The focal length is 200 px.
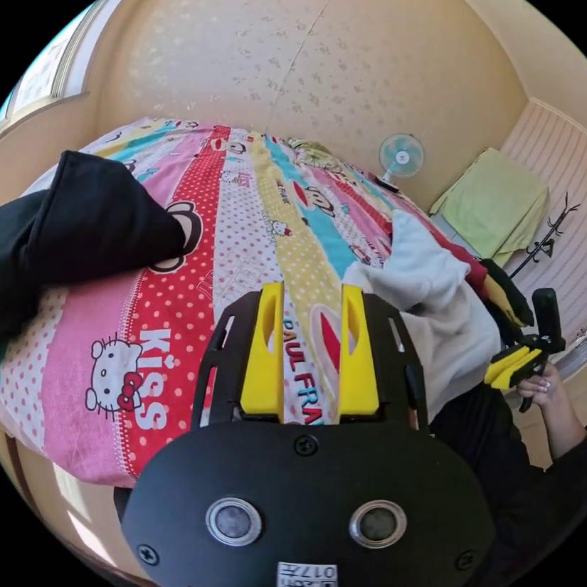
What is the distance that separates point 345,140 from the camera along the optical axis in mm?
1211

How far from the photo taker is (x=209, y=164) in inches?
20.83

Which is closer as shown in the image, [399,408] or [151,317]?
[399,408]

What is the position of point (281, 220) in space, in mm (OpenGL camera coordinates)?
(-29, 163, -435)

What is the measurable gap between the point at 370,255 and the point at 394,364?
47.5 cm

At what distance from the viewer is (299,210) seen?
51.5 cm

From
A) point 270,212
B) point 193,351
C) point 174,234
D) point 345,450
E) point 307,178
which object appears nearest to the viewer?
point 345,450

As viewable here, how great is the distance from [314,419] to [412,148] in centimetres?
165.8

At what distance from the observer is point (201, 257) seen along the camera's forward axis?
29.4cm

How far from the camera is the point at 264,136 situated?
107.2 cm

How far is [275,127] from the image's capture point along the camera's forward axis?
1092 mm

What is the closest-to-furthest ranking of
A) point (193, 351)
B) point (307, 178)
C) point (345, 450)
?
point (345, 450)
point (193, 351)
point (307, 178)

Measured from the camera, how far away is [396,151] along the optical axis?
1103 mm

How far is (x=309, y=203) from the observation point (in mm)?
566

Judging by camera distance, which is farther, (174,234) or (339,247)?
(339,247)

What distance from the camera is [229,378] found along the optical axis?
0.072m

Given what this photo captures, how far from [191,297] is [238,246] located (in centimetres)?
13.2

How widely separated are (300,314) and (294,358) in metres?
0.070

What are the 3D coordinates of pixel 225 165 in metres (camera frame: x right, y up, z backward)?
(-0.231, 0.409, -0.556)

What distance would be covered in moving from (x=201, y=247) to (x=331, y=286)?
0.228m

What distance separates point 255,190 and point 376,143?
138.8 centimetres

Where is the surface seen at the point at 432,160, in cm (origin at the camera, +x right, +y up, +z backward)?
(129.9, 128.0, -135.4)

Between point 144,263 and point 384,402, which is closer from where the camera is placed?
point 384,402
